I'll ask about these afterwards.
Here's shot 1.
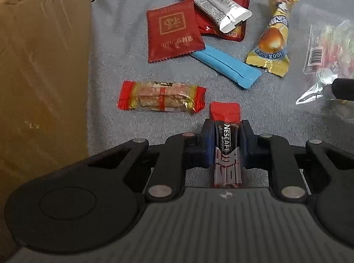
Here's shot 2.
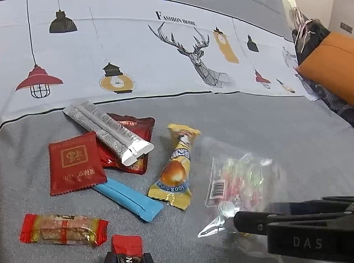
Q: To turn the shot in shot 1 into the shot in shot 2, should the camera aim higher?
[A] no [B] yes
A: B
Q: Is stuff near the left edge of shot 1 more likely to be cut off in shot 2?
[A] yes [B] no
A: A
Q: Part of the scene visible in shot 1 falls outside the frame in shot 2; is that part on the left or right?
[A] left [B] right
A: A
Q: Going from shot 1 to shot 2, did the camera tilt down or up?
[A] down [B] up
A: B
